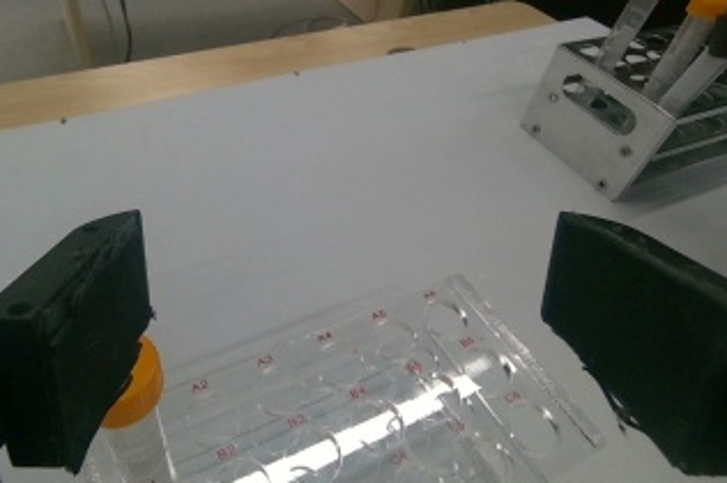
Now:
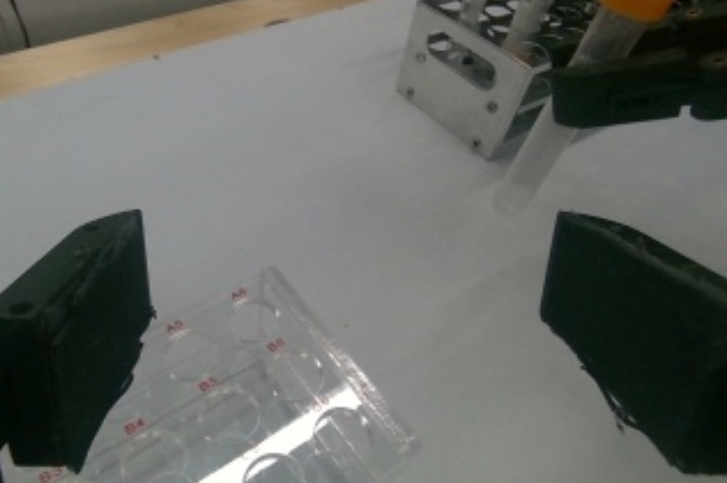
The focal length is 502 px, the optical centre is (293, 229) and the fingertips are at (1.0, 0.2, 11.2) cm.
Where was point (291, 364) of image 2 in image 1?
[472, 361]
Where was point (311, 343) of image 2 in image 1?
[495, 343]
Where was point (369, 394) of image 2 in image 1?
[552, 391]
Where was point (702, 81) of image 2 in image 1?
out of view
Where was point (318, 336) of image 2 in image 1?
[505, 337]
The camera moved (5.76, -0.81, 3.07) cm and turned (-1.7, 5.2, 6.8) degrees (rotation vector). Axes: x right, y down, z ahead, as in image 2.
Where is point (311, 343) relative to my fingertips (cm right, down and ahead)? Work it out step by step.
Same point in image 1: (495, 343)
Lens distortion: small
Corrected for the turn = (495, 343) rotated by (1.7, -5.2, -6.8) degrees = (454, 303)
Disparity in x = 454 - 311 = 143 px
Pixels from centre = 454 - 293 = 161 px
Depth = (focal length * move right - pixels from centre * move ahead) / disparity = (502 * 5.76 - 161 * 3.07) / 143 = (2891.52 - 494.27) / 143 = 2397.25 / 143 = 16.8 cm
Right of the camera = (x - centre x) * depth / focal length = (311 - 293) * 16.8 / 502 = 0.6 cm
Down from the camera = (y - centre y) * depth / focal length = (343 - 229) * 16.8 / 502 = 3.8 cm
From the fingertips = (right, down, depth) - fingertips = (0.6, 3.8, 16.8) - (1.0, 0.2, 11.2) = (-0.4, 3.6, 5.6) cm
Is that point where the fingertips would close? no
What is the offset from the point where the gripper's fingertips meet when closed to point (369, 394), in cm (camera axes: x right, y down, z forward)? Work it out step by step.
Same point in image 1: (552, 391)
Lens distortion: small
Corrected for the turn = (552, 391) rotated by (1.7, -5.2, -6.8) degrees = (510, 341)
Disparity in x = 510 - 369 = 141 px
Pixels from centre = 510 - 293 = 217 px
Depth = (focal length * move right - pixels from centre * move ahead) / disparity = (502 * 5.76 - 217 * 3.07) / 141 = (2891.52 - 666.19) / 141 = 2225.33 / 141 = 15.8 cm
Right of the camera = (x - centre x) * depth / focal length = (369 - 293) * 15.8 / 502 = 2.4 cm
Down from the camera = (y - centre y) * depth / focal length = (394 - 229) * 15.8 / 502 = 5.2 cm
From the fingertips = (right, down, depth) - fingertips = (2.4, 5.2, 15.8) - (1.0, 0.2, 11.2) = (1.4, 5.0, 4.6) cm
Is that point where the fingertips would close? no
